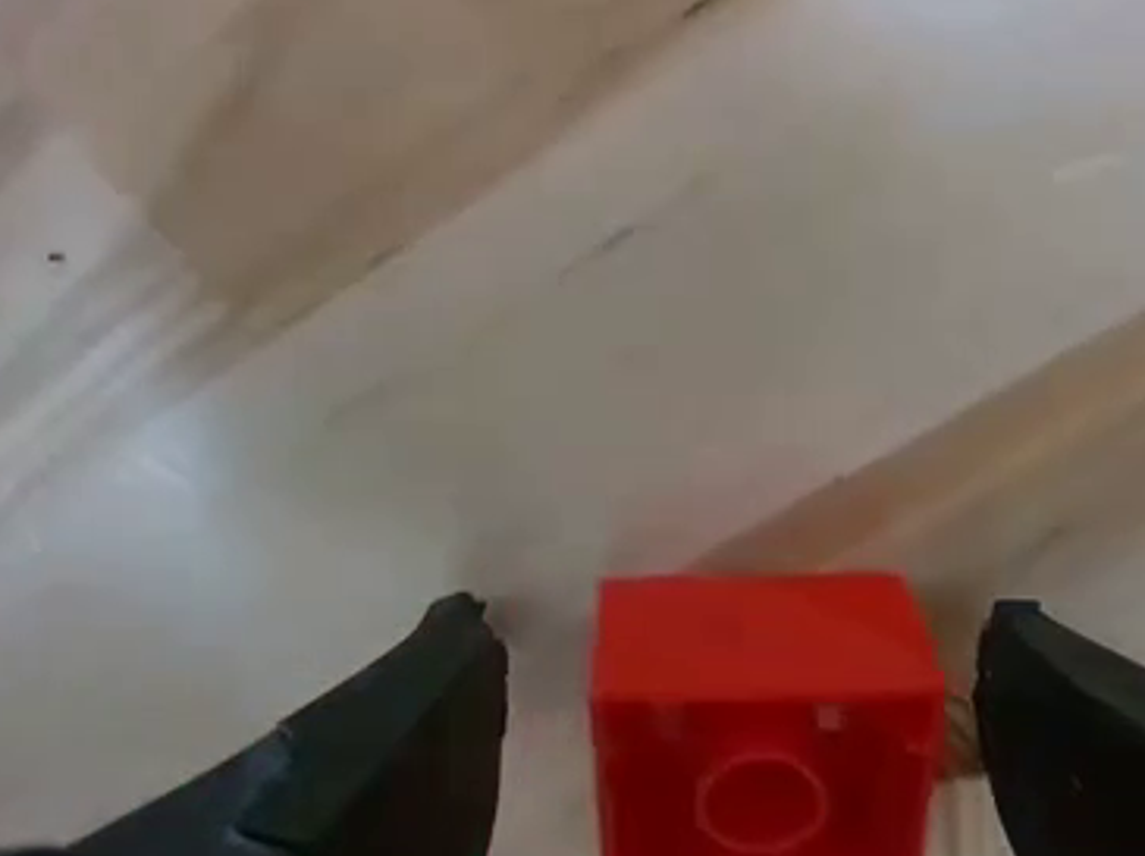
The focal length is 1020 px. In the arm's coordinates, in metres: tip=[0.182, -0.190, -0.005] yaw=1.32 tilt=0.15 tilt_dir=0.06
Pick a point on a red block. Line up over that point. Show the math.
Red block: pixel (760, 788)
Spot straight below the gripper: (745, 645)
Offset right in the picture ≈ -0.002 m
Offset up in the picture ≈ -0.001 m
Picture right, in the arm's axes = (cos(yaw), sin(yaw)) = (cos(1.32), sin(1.32)) = (0.248, 0.969)
Picture up, in the arm's axes = (-sin(yaw), cos(yaw)) = (-0.969, 0.248)
Move = offset right * picture right + offset up * picture up = -0.002 * (0.248, 0.969) + (-0.001) * (-0.969, 0.248) = (0.000, -0.002) m
Target = tip + move = (0.182, -0.190) + (0.000, -0.002) = (0.182, -0.192) m
Length of the move = sqrt(0.000^2 + (-0.002)^2) = 0.002 m
Lined up to begin with (within 0.02 m)? 0.002 < 0.02, so yes
